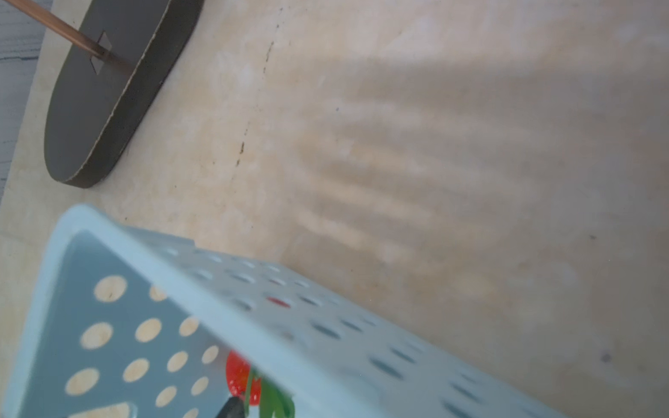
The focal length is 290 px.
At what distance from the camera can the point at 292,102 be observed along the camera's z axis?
14.8cm

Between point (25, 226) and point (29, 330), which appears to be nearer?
point (29, 330)

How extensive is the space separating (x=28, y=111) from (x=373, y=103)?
445 mm

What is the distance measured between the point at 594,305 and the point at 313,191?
0.102 metres

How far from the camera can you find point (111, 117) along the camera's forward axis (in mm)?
191

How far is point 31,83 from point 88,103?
0.233 m

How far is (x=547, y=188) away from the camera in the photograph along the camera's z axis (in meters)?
0.096

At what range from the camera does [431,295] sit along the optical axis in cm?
10.5

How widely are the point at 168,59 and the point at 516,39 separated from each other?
195 mm

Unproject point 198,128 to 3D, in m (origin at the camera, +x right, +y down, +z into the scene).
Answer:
(-0.086, -0.047, 0.179)

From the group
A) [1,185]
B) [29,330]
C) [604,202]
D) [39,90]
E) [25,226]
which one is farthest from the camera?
[1,185]

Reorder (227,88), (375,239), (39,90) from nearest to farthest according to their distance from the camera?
(375,239) < (227,88) < (39,90)

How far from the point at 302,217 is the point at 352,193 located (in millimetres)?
27

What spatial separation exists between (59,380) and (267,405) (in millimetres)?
70

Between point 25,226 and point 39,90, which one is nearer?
point 25,226

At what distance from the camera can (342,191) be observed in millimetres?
127

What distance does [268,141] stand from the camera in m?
0.151

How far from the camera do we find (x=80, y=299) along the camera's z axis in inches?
2.83

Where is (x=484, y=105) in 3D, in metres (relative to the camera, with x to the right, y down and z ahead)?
(0.052, -0.034, 0.108)

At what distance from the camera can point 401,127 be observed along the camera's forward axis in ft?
0.395

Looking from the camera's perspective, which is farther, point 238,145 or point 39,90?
point 39,90

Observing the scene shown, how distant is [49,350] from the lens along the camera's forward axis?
0.224ft

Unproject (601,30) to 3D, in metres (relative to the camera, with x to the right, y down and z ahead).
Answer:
(0.080, -0.050, 0.098)
